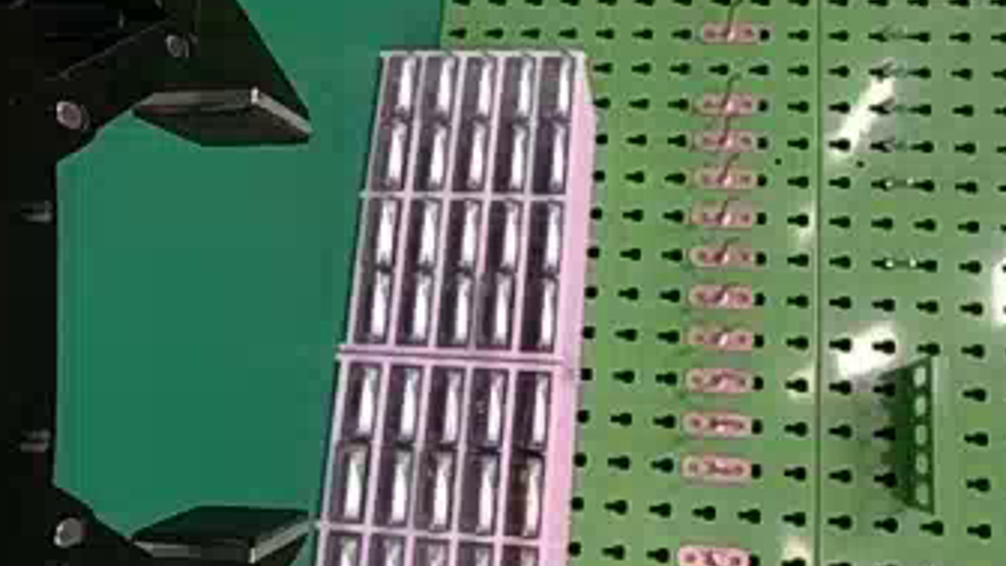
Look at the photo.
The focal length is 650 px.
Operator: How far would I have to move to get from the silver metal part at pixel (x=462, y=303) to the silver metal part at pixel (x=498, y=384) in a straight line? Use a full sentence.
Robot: A string stretched from the silver metal part at pixel (x=462, y=303) to the silver metal part at pixel (x=498, y=384) would measure 9 centimetres.
